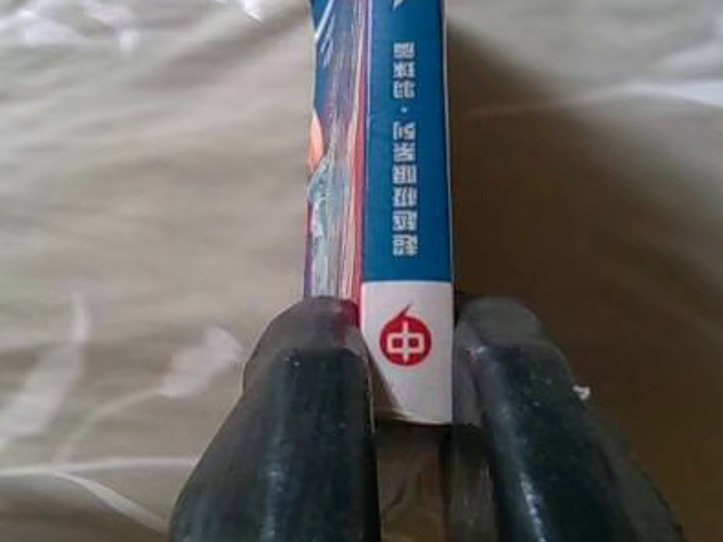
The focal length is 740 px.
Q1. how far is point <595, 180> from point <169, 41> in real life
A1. 19.0 cm or so.

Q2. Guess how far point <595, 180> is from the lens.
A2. Depth: 22.8 cm.

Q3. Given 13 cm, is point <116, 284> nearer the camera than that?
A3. no

